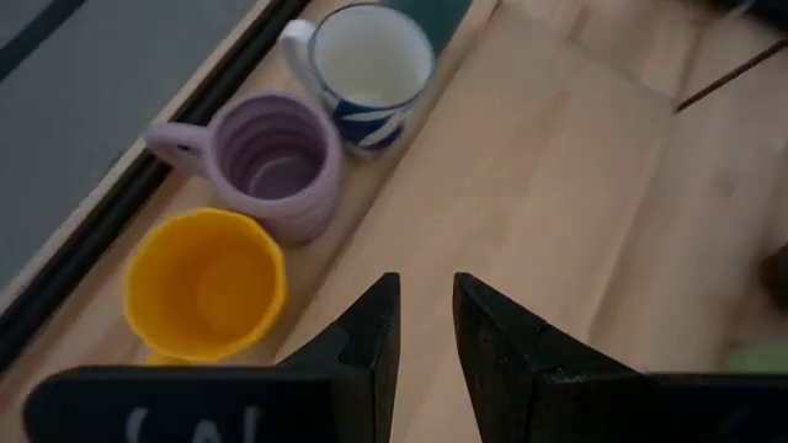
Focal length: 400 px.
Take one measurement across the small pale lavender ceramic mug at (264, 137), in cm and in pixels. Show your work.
Physical span ≈ 7.6 cm
Opposite edges: (223, 198), (293, 96)
Span in pixels = √((293 − 223)² + (198 − 96)²) = 124 px
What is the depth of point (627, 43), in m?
0.43
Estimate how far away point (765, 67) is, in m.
0.46
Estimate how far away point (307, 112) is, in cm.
25.1
